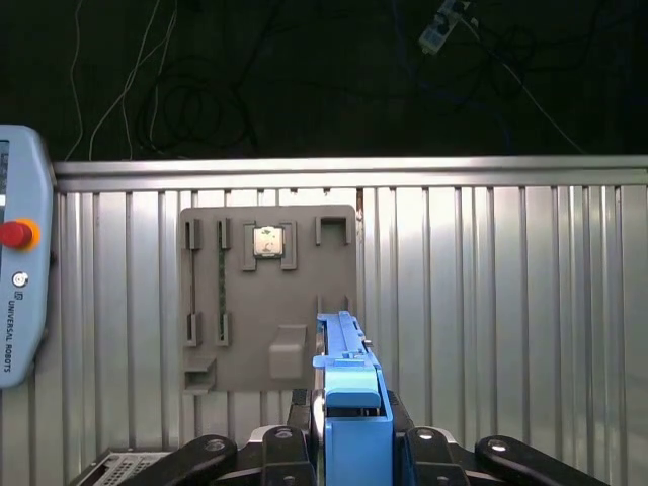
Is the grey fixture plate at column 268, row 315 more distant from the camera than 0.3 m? yes
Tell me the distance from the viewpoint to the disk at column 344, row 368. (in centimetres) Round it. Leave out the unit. 14
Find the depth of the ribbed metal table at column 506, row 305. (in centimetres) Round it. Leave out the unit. 48
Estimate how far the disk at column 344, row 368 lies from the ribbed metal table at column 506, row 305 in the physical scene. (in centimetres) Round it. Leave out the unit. 40
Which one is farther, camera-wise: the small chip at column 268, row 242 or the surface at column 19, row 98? surface at column 19, row 98
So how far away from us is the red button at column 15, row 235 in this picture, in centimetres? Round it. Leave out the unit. 42
